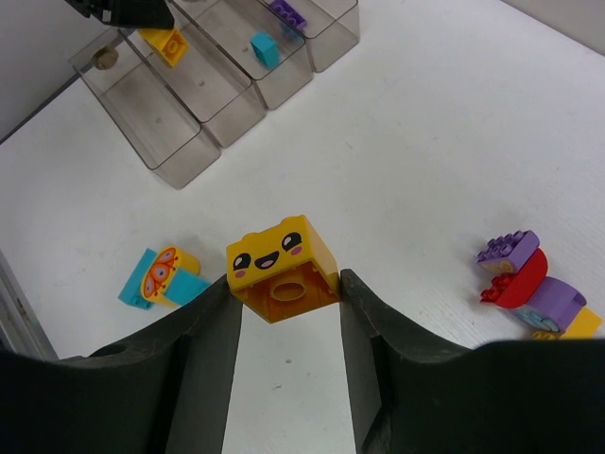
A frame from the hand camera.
distance from camera to the point at (91, 244)?
18.7 inches
hey which is further back, the point at (535, 59) or the point at (240, 26)
the point at (240, 26)
In this image, which is closer: the point at (530, 14) or the point at (130, 356)?
the point at (130, 356)
I need the actual distance from the point at (535, 59) to the point at (240, 26), not the on-screen one.
15.3 inches
